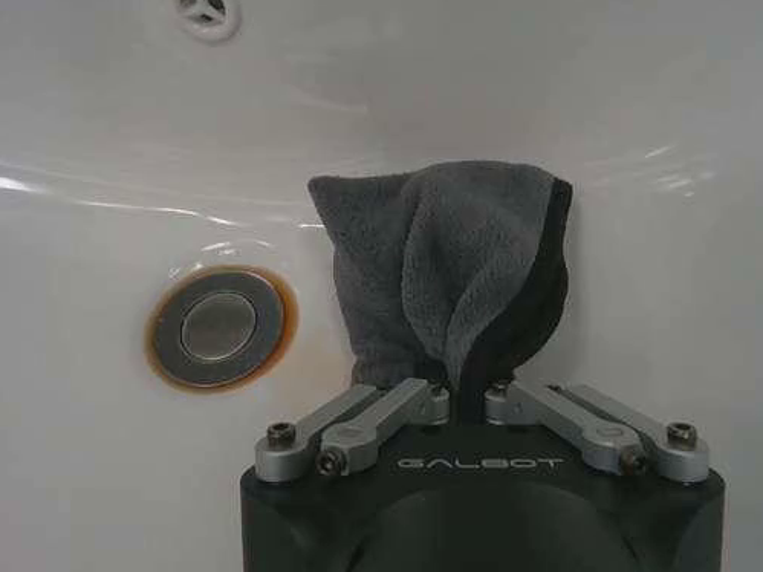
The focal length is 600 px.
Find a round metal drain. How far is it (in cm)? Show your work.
Pixel: (217, 331)
Edge pixels: (158, 358), (280, 297)
Span in the image = √((280 − 158)² + (358 − 297)²) = 136 px
Physical span ≈ 5.8 cm
Distance = focal length × physical span ÷ span in the image = 600 × 5.8 ÷ 136 = 25.6 cm
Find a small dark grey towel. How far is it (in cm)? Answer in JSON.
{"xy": [445, 269], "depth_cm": 18.4}
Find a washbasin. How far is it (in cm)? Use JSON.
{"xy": [720, 84], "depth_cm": 20.8}
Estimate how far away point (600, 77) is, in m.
0.22
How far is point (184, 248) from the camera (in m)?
0.28
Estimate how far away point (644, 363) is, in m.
0.22
